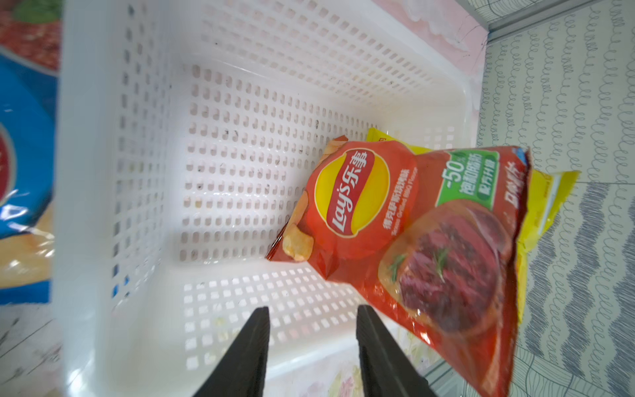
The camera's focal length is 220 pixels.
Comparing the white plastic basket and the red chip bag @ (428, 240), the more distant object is the white plastic basket.
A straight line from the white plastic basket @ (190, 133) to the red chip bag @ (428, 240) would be 22 cm long.
